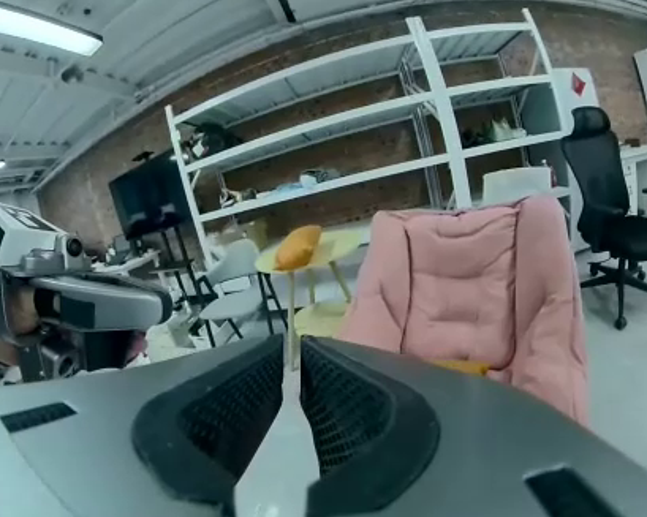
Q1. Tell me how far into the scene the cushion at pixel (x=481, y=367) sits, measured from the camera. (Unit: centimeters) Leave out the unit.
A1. 60

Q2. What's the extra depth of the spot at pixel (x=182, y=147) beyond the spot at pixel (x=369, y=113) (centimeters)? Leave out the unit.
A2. 23

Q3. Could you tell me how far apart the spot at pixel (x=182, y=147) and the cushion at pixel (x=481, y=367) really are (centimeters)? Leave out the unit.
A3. 224

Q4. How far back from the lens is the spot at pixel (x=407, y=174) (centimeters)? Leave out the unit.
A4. 211

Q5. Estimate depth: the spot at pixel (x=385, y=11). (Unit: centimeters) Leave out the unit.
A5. 158

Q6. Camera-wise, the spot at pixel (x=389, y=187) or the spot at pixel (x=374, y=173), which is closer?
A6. spot at pixel (x=374, y=173)

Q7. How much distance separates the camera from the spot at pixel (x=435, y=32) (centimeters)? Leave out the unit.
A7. 115

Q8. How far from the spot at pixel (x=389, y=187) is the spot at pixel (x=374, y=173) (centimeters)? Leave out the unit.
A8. 71

